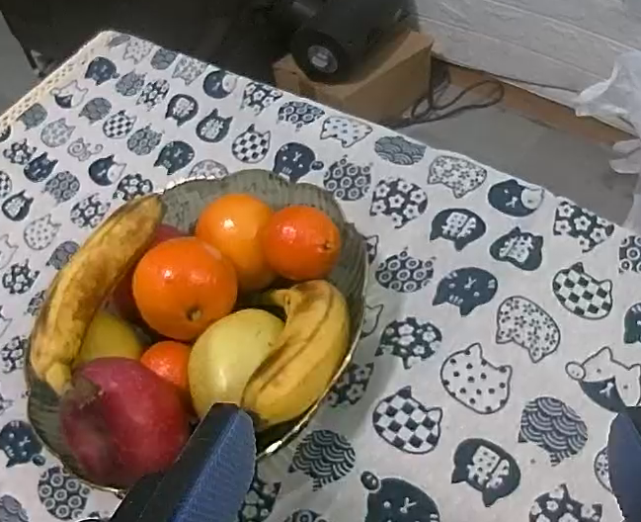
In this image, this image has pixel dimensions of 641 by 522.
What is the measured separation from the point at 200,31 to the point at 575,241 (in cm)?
70.9

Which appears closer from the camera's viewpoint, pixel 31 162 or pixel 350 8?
pixel 31 162

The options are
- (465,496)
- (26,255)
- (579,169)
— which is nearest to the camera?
(465,496)

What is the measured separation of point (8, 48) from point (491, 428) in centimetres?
201.6

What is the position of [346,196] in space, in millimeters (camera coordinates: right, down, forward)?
(19, -48, 455)

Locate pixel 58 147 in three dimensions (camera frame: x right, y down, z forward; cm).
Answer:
(-27.9, -11.6, 59.3)

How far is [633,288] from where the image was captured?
13.72 inches

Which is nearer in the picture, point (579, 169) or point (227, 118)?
point (227, 118)

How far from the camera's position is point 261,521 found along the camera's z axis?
316 millimetres

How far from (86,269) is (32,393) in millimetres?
93

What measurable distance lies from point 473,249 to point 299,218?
0.376 ft

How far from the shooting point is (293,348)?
0.983 ft

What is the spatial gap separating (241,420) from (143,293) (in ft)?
0.837

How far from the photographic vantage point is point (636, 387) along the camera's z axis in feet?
1.051

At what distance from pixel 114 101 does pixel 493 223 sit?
16.87 inches

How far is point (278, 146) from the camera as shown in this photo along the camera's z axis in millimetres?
503

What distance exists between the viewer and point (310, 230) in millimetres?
370

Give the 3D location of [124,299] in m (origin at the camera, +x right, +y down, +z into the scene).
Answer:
(-0.130, 0.024, 0.388)

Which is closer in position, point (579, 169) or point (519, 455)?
point (519, 455)

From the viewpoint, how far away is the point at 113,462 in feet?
0.966

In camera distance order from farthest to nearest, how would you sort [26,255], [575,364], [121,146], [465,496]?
[121,146], [26,255], [575,364], [465,496]

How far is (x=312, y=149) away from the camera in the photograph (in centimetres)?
48.4

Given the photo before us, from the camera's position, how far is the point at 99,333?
1.170 ft
